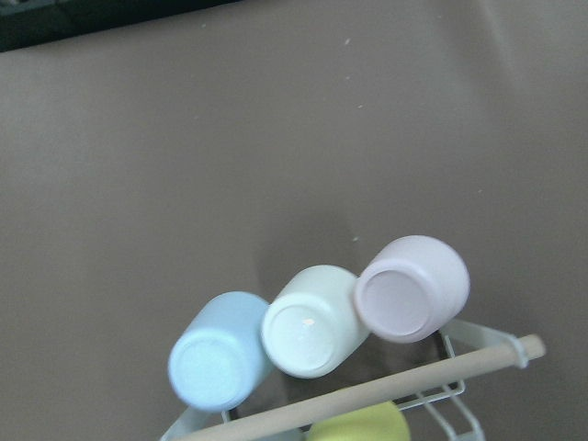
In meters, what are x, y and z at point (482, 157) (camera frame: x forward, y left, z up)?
(0.449, -0.198, 0.069)

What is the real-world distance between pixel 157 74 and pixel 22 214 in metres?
0.211

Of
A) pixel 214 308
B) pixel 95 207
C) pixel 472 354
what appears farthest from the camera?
pixel 95 207

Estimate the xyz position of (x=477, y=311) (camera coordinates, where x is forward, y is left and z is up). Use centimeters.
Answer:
(42.6, -18.2, -8.9)

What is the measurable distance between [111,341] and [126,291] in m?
0.052

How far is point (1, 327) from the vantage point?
442mm

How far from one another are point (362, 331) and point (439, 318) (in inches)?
2.02

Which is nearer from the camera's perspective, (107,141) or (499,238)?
(499,238)

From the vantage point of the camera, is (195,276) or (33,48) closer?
(195,276)

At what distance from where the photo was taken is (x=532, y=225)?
0.437m

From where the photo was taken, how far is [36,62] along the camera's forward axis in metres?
0.484

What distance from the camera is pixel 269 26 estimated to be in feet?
1.570

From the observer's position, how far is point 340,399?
253 millimetres

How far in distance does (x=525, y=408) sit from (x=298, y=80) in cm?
40.5

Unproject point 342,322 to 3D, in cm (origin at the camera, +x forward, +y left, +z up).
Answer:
(27.0, -3.0, -6.2)

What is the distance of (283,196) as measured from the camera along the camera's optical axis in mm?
451

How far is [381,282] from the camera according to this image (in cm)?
28.4

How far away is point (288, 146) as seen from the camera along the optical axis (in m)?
0.458

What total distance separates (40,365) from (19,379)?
1.02 inches

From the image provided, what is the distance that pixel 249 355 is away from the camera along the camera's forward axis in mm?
272

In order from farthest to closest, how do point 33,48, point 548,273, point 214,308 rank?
point 33,48 > point 548,273 > point 214,308

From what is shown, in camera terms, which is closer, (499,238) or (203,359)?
(203,359)

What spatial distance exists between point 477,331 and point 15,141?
501mm
